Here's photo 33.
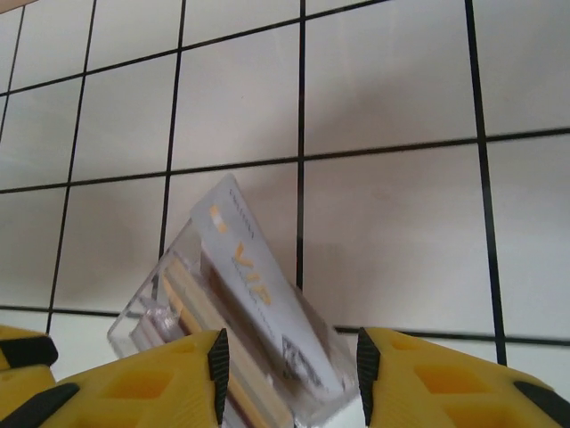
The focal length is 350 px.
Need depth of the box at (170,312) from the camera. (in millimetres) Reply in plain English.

Roughly 163 millimetres.

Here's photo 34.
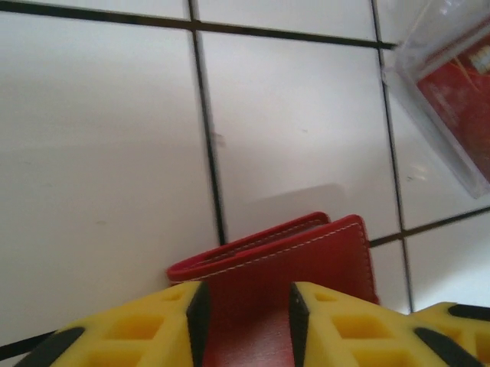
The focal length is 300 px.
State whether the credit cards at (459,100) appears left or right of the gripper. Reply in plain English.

I'd say right.

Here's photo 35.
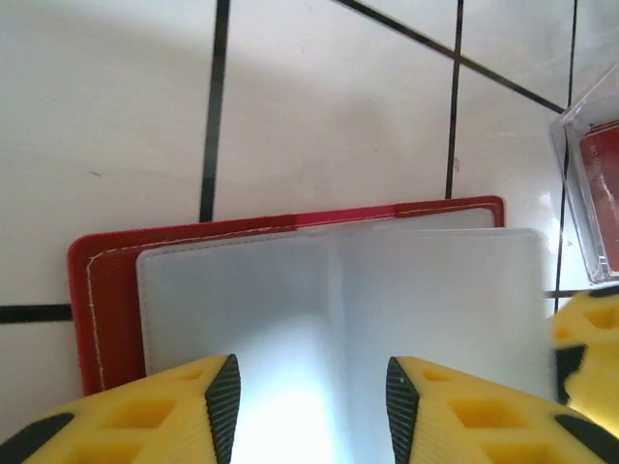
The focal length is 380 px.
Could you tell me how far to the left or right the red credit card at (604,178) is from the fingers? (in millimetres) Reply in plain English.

Roughly 157 millimetres right for the red credit card at (604,178).

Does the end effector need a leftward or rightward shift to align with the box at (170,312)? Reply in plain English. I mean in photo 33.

Left!

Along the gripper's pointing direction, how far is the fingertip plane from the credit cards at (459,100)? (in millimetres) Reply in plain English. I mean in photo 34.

87 millimetres.

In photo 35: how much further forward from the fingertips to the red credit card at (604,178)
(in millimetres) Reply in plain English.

The red credit card at (604,178) is 127 millimetres ahead.

